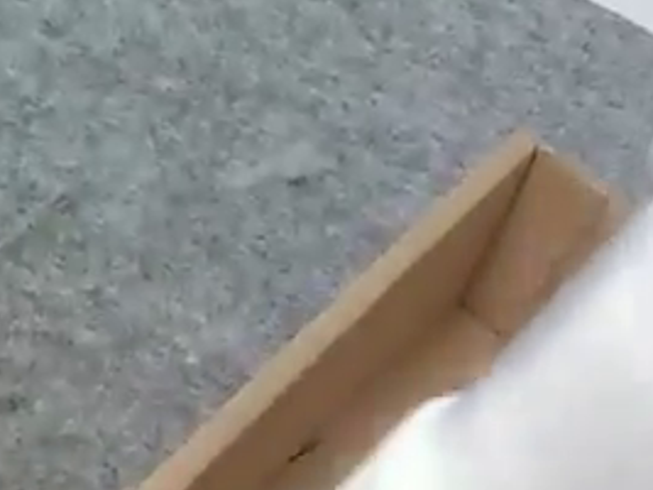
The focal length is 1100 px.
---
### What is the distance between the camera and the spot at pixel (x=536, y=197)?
292mm, roughly.

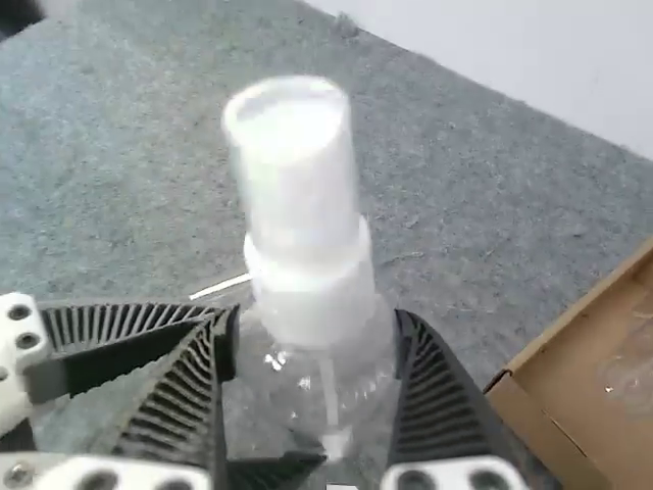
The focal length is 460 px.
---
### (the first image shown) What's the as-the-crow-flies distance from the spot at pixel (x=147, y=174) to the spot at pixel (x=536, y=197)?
The distance is about 109mm.

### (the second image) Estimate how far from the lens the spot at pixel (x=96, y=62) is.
About 548mm.

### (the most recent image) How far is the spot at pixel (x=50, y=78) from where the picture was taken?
Approximately 539mm.

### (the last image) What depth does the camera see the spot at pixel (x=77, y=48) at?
Its depth is about 570mm.

